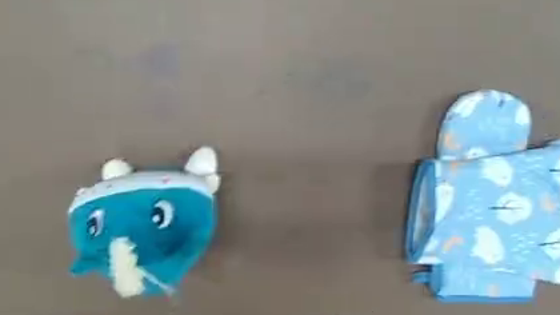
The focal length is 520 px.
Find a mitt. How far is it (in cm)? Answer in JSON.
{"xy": [503, 204], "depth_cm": 59.4}
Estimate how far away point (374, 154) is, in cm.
62.5
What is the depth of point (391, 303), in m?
0.661
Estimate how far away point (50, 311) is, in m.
0.649
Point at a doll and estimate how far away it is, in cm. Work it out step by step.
Position in the image: (146, 223)
Endpoints: (68, 226), (216, 220)
Size in the image = sqrt((216 - 68)**2 + (226 - 220)**2) = 148 px
Physical size ~ 13.8 cm
Depth = focal length * physical size / size in the image = 520 * 13.8 / 148 = 48.5 cm
